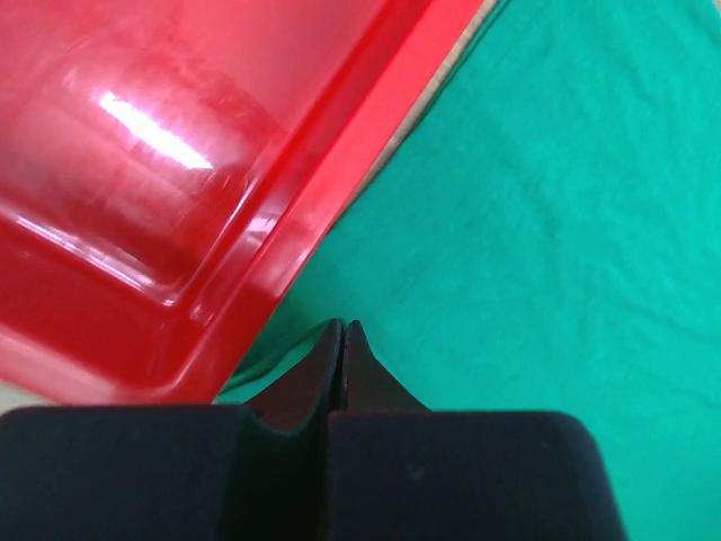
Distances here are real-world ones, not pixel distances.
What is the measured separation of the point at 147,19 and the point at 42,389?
0.141 metres

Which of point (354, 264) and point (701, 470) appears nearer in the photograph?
point (354, 264)

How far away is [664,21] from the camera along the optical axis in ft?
0.826

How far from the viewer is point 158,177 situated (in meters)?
0.179

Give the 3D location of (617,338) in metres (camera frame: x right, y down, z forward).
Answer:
(0.161, 0.040, 0.277)

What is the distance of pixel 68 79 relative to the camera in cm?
16.4

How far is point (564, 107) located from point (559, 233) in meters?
0.069

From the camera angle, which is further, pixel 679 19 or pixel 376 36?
pixel 679 19

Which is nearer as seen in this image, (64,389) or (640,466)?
(64,389)

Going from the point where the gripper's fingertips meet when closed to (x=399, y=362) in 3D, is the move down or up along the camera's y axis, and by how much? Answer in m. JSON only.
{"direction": "down", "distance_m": 0.026}

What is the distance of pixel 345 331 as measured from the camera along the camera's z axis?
0.142 meters

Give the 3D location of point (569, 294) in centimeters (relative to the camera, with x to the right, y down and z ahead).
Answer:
(12.2, 1.1, 25.9)

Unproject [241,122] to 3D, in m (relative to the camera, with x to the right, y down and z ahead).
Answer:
(-0.051, -0.065, 0.186)

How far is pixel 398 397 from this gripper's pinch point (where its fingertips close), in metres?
0.067

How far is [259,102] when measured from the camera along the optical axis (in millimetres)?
187

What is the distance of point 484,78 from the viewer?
0.728 ft

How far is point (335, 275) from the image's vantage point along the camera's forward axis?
21.2 centimetres

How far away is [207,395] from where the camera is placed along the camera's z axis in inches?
4.83

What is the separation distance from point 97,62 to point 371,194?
0.122 meters

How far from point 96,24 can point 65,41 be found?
0.013 metres

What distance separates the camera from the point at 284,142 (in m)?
0.192

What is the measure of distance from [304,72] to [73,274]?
4.89 inches

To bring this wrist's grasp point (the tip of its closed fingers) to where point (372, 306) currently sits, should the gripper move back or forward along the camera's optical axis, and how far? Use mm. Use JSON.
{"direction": "forward", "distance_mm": 71}

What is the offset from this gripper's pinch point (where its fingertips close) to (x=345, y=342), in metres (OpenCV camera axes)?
(0.001, 0.000, -0.026)

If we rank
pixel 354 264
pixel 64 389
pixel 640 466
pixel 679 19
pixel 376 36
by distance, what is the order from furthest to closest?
pixel 640 466
pixel 679 19
pixel 354 264
pixel 376 36
pixel 64 389

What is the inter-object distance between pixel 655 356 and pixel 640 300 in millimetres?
43

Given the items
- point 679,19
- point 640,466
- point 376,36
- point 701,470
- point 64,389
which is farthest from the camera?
point 701,470
